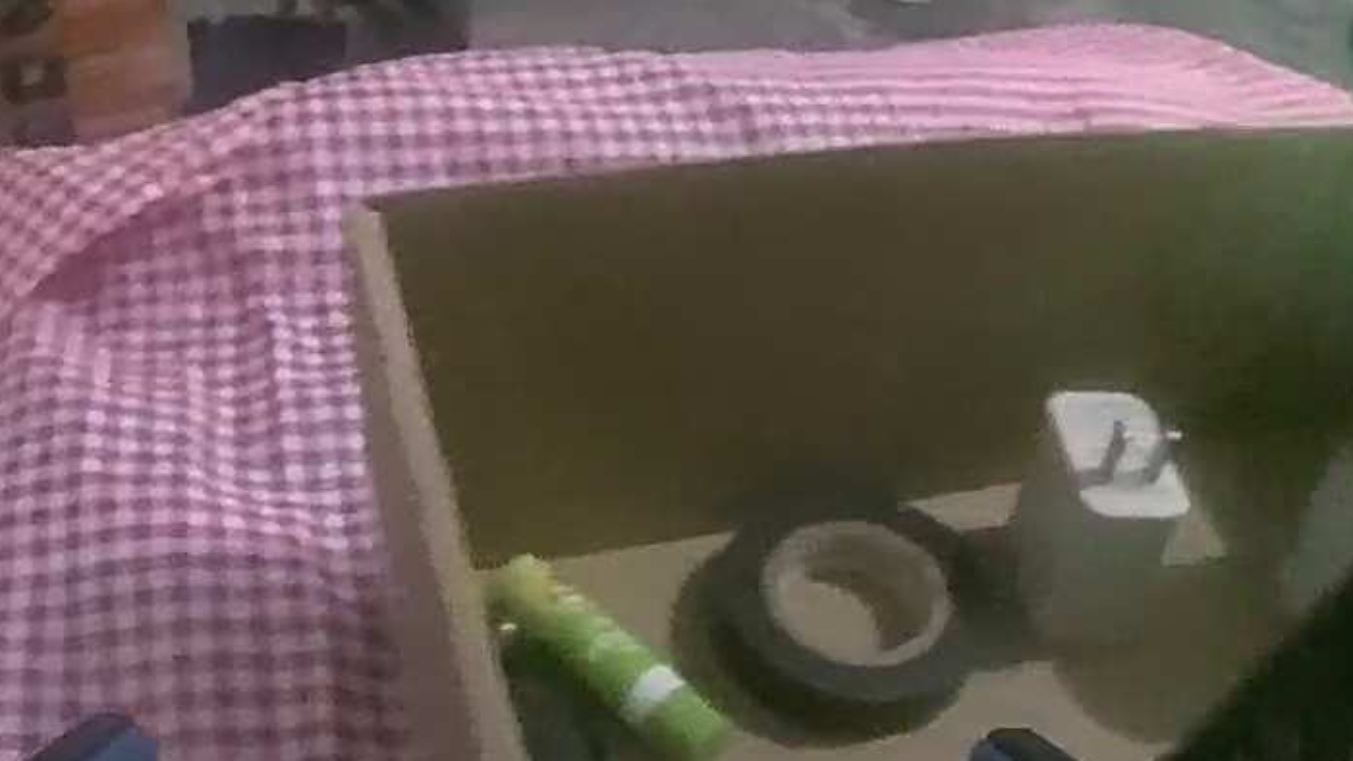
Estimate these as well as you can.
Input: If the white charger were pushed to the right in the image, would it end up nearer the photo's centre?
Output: No.
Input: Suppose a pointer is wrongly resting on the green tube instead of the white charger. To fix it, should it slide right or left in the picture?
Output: Right.
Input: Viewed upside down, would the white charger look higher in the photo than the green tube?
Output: No.
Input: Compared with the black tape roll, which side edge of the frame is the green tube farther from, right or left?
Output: Right.
